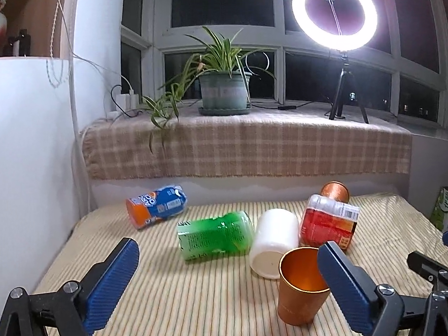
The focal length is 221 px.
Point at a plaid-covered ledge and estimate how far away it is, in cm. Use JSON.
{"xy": [246, 147], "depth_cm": 48.9}
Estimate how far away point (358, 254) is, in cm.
32.7
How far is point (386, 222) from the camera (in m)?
0.393
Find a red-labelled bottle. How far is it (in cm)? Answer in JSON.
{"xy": [330, 222], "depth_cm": 32.7}
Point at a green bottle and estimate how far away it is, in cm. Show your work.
Location: (214, 235)
Opposite edges: (178, 241), (253, 230)
Size in pixels = sqrt((253 - 178)**2 + (241 - 230)**2) = 76 px
True size ~ 11.8 cm
Depth = focal length * true size / size in pixels = 221 * 11.8 / 76 = 34.3 cm
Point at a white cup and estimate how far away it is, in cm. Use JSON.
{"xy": [274, 243], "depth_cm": 28.0}
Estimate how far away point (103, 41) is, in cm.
51.3
